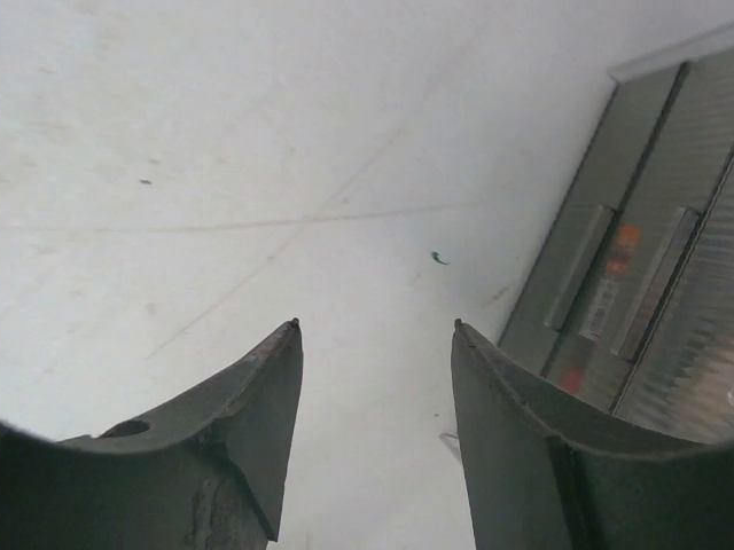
**Question:** Distance of pixel (10,414) from the lens? Give it in inches. Digits only.
**Answer:** 10.1

**Question:** Depth reading at pixel (467,78)? Give it in inches. Digits only.
**Answer:** 11.0

**Question:** Let me know the depth of pixel (265,526). Give it in inches. Digits only.
**Answer:** 4.0

